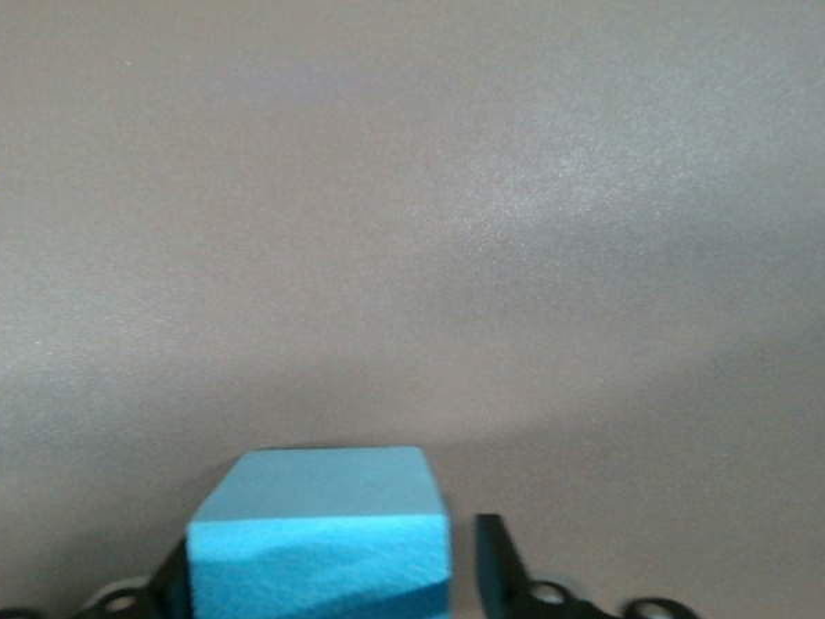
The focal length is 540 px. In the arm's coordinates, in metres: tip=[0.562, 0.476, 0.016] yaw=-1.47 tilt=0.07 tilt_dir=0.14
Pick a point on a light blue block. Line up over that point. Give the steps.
Light blue block: pixel (319, 547)
Going straight down, the gripper lands at: (350, 529)
Error right in the image ≈ -0.005 m
Error up in the image ≈ 0.014 m, after correcting for the viewing angle (in raw pixels, the point is below the landing spot)
Image right, in the arm's axes = (cos(yaw), sin(yaw)) = (cos(-1.47), sin(-1.47)) = (0.101, -0.995)
Image up, in the arm's axes = (-sin(yaw), cos(yaw)) = (0.995, 0.101)
Move = error right × image right + error up × image up = -0.005 × (0.101, -0.995) + 0.014 × (0.995, 0.101) = (0.013, 0.006) m
Goal = tip + move = (0.562, 0.476) + (0.013, 0.006) = (0.575, 0.482) m
Length of the move = √(0.013² + 0.006²) = 0.014 m
Lined up already (within 0.02 m)? 0.014 < 0.02, so yes
